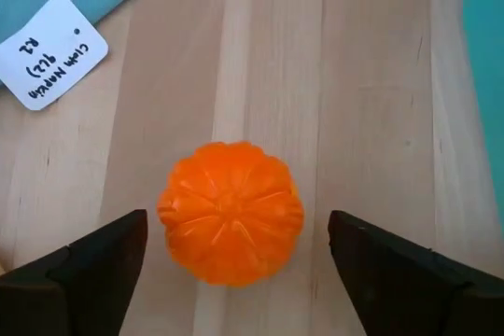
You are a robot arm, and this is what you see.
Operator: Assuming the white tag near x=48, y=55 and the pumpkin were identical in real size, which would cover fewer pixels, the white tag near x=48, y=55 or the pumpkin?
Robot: the white tag
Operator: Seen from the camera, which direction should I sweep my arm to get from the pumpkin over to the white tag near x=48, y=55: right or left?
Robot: left
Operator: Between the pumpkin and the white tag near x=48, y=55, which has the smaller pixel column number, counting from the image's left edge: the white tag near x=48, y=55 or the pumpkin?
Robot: the white tag
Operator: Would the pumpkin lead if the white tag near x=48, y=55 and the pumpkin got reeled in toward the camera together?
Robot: yes
